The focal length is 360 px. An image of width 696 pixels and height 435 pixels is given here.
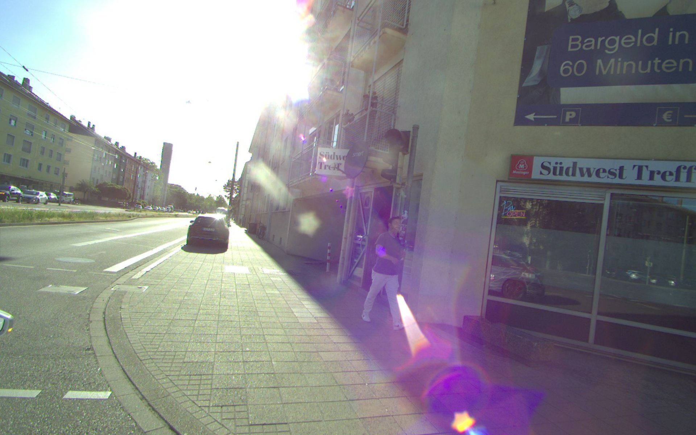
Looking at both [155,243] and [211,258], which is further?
[155,243]

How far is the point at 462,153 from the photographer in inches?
261

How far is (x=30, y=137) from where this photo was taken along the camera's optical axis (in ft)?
193

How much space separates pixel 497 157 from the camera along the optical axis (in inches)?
252

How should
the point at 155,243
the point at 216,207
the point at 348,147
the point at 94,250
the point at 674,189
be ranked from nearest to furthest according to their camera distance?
the point at 674,189 → the point at 348,147 → the point at 94,250 → the point at 155,243 → the point at 216,207

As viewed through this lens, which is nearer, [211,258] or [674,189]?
[674,189]

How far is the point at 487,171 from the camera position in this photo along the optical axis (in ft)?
21.2

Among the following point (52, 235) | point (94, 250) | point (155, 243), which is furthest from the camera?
point (155, 243)

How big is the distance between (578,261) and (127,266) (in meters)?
9.52

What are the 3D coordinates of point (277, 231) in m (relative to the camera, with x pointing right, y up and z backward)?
(-4.36, -0.25, -21.52)

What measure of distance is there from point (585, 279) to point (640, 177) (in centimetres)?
171

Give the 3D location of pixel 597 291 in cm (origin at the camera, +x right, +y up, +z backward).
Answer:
(398, -100, -575)

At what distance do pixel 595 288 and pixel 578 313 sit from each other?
1.55 ft

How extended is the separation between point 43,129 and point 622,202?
272 ft

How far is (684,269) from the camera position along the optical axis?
17.6 feet

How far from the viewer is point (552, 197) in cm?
607

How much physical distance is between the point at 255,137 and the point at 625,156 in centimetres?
5448

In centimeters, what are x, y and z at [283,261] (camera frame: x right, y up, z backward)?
(-261, -128, -1404)

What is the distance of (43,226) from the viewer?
49.1 ft

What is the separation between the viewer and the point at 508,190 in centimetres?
631

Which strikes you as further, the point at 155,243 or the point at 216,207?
the point at 216,207

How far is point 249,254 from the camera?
15.3m

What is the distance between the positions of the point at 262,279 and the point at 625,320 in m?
7.44
